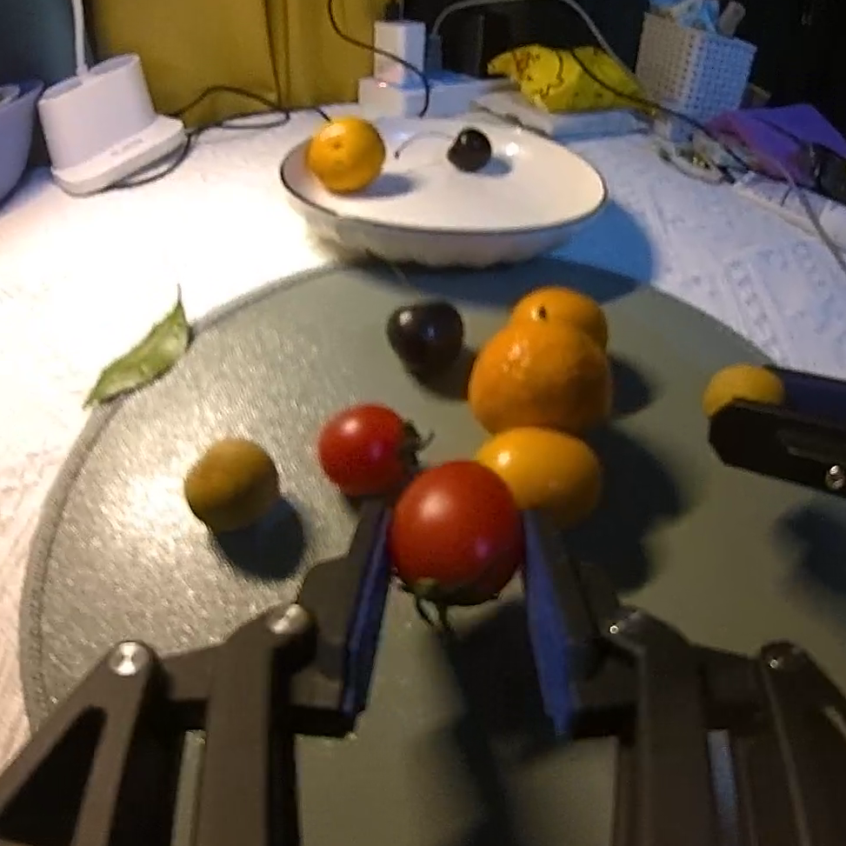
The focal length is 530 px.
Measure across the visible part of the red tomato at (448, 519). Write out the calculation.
True size ≈ 3.2 cm
Edges: (427, 470), (484, 602)
Size in the image = √((484 − 427)² + (602 − 470)²) = 144 px
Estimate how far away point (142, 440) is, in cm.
16.3
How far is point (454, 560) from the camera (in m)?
0.104
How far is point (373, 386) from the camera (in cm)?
19.2
